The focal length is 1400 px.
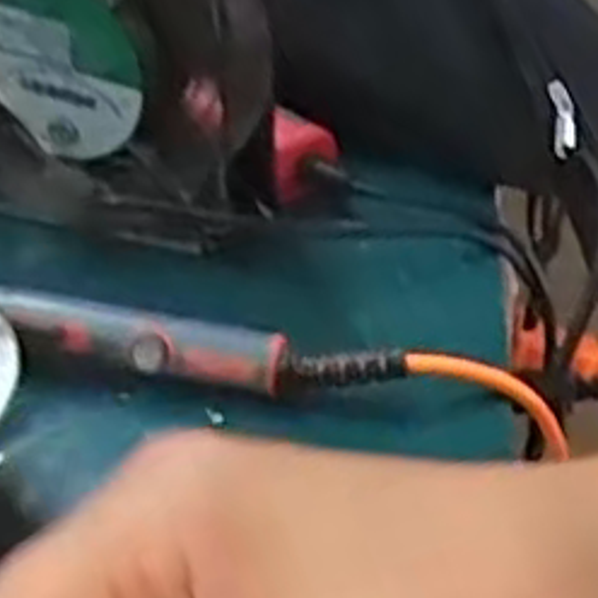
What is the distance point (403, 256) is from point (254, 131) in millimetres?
67

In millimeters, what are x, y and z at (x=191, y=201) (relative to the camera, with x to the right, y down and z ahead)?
(-35, -32, 470)

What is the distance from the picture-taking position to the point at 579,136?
505mm

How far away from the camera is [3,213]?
506 mm

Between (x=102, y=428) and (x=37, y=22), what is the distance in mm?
135

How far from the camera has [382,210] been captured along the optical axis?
0.485m

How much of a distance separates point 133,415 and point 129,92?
112 millimetres

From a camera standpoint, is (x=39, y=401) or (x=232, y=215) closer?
(x=39, y=401)

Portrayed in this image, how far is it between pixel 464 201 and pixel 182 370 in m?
0.150

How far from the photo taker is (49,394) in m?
0.409

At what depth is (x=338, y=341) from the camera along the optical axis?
485mm

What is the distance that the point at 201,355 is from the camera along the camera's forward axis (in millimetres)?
404

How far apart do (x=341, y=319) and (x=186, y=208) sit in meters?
0.064

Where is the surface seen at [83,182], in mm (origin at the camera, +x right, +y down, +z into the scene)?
(-71, -38, 471)

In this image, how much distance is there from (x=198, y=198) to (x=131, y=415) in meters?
0.094

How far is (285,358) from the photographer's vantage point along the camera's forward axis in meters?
0.404

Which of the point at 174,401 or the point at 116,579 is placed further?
the point at 174,401

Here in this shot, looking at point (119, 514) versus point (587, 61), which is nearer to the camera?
point (119, 514)

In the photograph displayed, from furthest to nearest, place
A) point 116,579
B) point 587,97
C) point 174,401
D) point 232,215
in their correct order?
point 587,97
point 232,215
point 174,401
point 116,579

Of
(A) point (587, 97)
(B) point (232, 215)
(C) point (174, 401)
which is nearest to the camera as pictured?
(C) point (174, 401)

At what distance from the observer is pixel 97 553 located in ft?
0.715

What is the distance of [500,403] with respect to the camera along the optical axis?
41.6cm

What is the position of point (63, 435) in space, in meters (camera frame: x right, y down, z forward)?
(-0.069, 0.040, 0.412)
